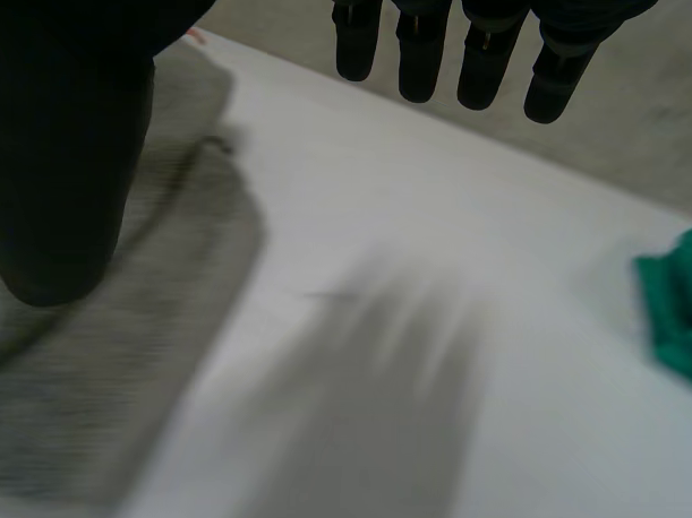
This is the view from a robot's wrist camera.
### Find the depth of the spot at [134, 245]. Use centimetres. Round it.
25 cm.

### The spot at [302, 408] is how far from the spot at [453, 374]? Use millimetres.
85 mm.

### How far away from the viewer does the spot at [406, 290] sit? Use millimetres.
287 mm.

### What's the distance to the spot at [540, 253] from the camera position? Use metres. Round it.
0.38 m.

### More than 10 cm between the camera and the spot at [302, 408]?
Yes.

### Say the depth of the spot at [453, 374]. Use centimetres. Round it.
24 cm.

